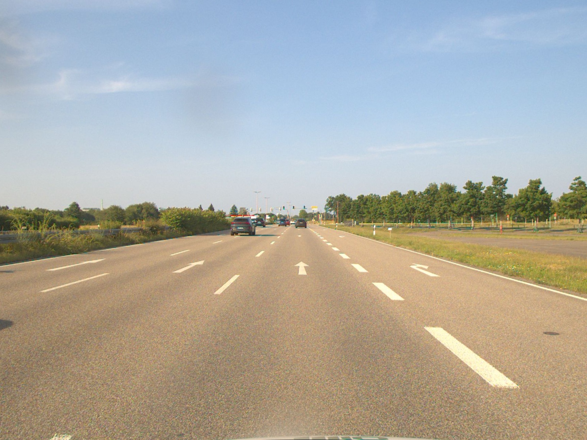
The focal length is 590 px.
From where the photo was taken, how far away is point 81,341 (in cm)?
733

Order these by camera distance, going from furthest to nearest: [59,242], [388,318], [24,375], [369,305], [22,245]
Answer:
[59,242], [22,245], [369,305], [388,318], [24,375]

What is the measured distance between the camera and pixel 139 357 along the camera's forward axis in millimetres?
6606

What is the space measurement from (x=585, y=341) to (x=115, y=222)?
98.4ft

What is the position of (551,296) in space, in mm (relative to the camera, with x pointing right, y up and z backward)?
(5249, -1488, -11896)

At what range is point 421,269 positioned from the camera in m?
18.3

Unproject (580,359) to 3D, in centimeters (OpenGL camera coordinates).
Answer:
(325, -151, -663)

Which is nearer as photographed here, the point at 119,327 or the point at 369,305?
the point at 119,327

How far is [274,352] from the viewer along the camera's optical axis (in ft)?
22.4

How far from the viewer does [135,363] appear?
6.36 metres

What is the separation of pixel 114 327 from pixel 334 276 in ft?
27.8

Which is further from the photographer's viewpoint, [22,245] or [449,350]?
[22,245]

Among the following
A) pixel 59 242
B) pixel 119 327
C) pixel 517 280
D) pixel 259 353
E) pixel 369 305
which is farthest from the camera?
pixel 59 242

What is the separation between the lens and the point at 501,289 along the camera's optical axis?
13208mm

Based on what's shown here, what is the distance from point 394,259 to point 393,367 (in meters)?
17.2

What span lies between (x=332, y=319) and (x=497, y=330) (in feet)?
7.92

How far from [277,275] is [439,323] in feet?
25.4

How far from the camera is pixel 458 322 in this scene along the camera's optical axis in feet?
29.2

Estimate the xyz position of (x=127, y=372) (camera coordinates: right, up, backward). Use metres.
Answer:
(-1.65, -1.45, -5.96)

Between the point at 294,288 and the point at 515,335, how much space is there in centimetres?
605

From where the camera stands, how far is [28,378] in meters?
5.74

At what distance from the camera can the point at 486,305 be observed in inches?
422

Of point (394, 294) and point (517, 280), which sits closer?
point (394, 294)
